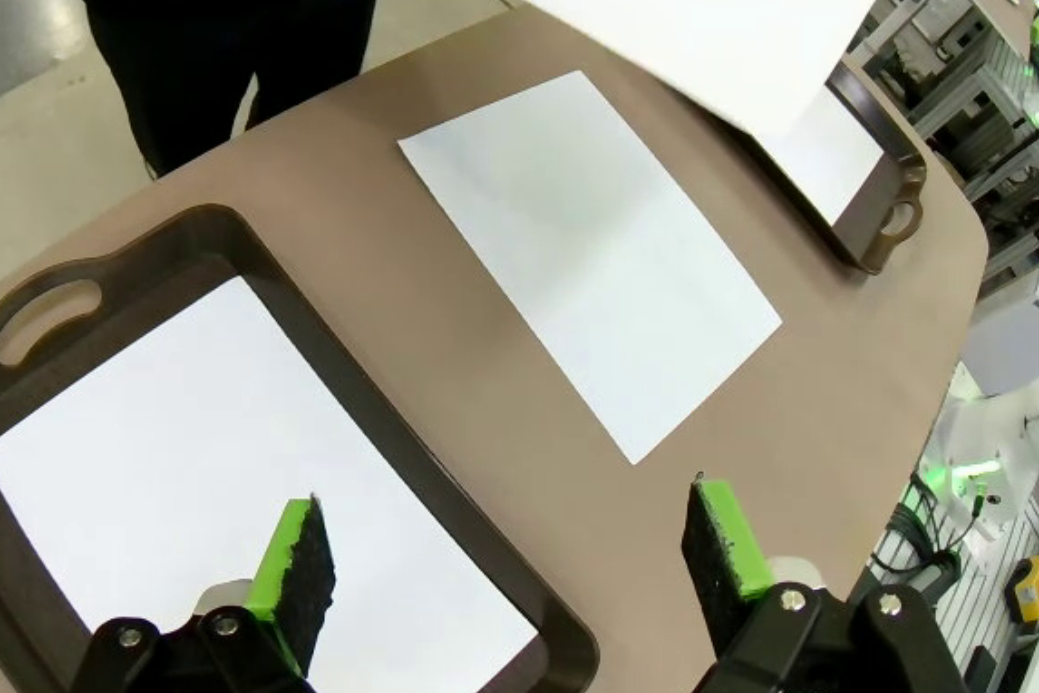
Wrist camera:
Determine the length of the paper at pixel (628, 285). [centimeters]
Approximately 29.3 cm.
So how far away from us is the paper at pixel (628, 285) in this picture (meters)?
Approximately 0.499 m.
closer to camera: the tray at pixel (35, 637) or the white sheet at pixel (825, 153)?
The tray.
